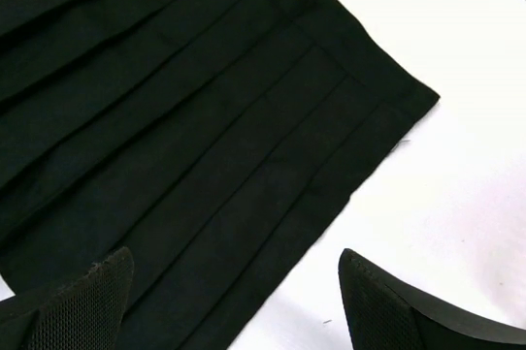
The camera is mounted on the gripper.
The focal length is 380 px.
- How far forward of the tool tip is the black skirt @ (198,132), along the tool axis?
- 19.7 centimetres
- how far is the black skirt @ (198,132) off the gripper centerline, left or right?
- left by 4.2 centimetres
